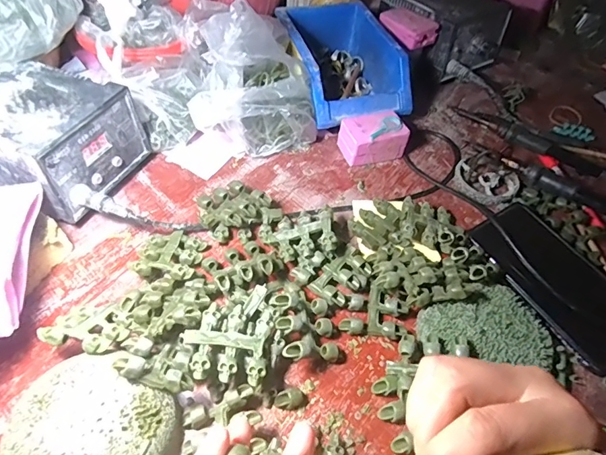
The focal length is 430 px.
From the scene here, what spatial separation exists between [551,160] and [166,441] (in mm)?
498

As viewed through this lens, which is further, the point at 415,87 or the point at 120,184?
the point at 415,87

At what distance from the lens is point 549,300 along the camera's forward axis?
38.6cm

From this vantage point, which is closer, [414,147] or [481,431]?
[481,431]

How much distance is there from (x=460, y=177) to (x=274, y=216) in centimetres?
21.6

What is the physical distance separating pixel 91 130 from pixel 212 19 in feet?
0.508

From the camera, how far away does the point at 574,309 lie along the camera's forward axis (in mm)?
377

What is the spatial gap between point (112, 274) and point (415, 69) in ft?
1.554

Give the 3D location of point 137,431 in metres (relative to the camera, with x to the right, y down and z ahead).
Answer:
(-0.107, 0.131, 0.276)

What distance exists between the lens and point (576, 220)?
0.452 meters

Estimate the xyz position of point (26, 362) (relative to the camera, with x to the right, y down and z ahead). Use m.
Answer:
(-0.213, 0.104, 0.331)

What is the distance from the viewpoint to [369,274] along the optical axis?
1.249 feet

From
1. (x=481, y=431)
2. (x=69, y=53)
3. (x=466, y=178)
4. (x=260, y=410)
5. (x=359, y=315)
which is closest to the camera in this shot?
(x=481, y=431)

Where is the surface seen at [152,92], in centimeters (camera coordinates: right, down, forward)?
(-15.8, -14.2, 45.2)

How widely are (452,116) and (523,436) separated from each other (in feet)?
1.529

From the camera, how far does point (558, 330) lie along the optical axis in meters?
0.376

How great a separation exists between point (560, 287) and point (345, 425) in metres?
0.231

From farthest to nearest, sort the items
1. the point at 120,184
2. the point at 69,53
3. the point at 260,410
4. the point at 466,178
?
1. the point at 69,53
2. the point at 466,178
3. the point at 120,184
4. the point at 260,410

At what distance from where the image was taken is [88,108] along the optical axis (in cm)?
38.1

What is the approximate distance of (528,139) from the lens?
1.691 feet

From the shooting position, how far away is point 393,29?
1.803 feet

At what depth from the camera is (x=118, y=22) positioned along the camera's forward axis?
0.501 meters

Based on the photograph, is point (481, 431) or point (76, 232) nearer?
point (481, 431)
